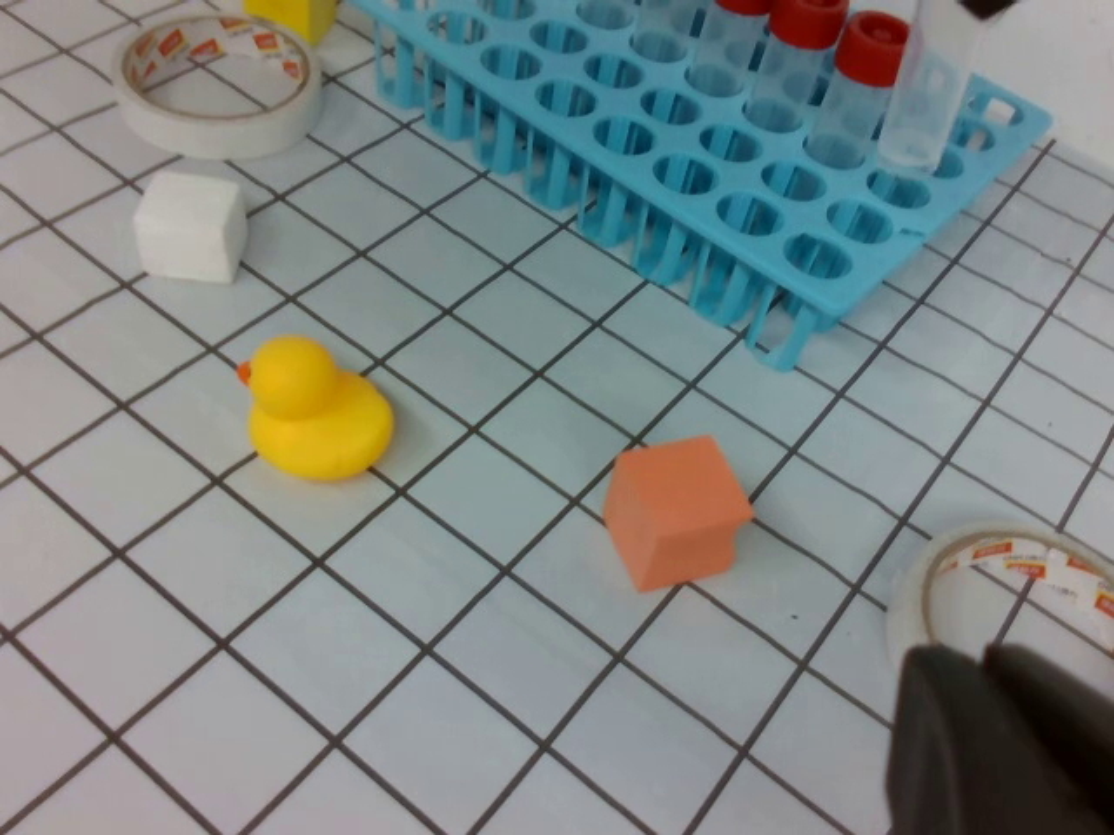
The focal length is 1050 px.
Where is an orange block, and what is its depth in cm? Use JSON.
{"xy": [674, 508], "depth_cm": 34.0}
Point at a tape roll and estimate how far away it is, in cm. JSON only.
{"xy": [148, 60], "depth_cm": 50.3}
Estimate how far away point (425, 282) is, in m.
0.44
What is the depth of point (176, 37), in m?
0.51
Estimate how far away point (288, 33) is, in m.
0.52
